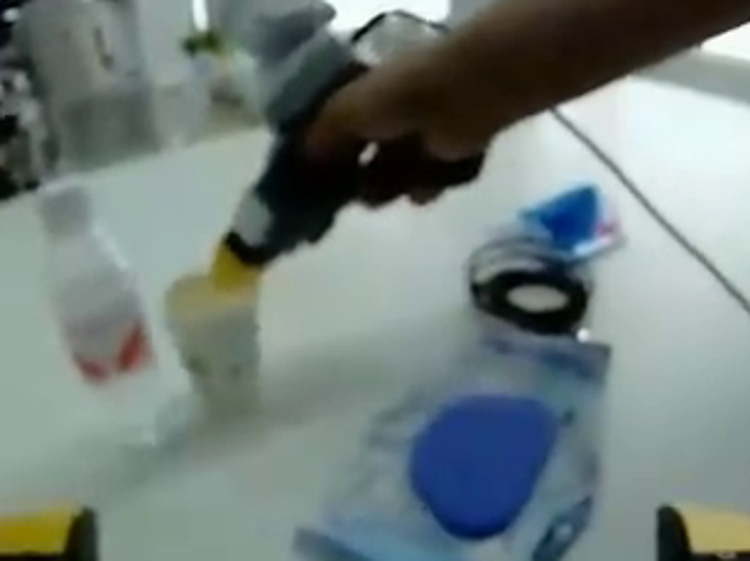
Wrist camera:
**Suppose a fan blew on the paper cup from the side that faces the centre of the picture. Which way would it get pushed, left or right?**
Left.

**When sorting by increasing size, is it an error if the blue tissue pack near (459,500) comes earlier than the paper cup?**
Yes.

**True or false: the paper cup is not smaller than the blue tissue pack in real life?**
False.

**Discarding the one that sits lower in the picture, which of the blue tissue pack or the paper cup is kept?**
The paper cup.

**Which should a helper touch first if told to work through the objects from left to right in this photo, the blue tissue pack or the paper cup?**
The paper cup.

